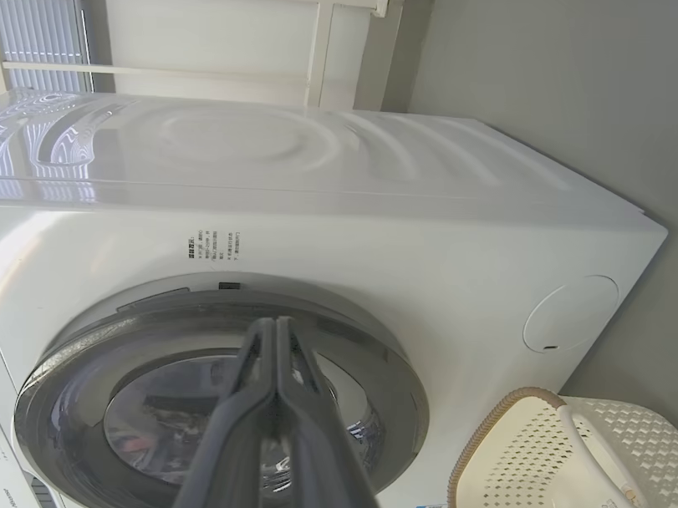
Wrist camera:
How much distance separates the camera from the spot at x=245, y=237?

It's 32.7 cm away.

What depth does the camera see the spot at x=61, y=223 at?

The camera is 28.7 cm from the spot at x=61, y=223.

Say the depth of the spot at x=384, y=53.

Depth: 102.2 cm.

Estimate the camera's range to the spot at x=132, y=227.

It's roughly 30.3 cm from the lens.

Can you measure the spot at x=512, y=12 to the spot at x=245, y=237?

Best guess: 61.9 cm.

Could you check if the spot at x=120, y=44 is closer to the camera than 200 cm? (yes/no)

Yes

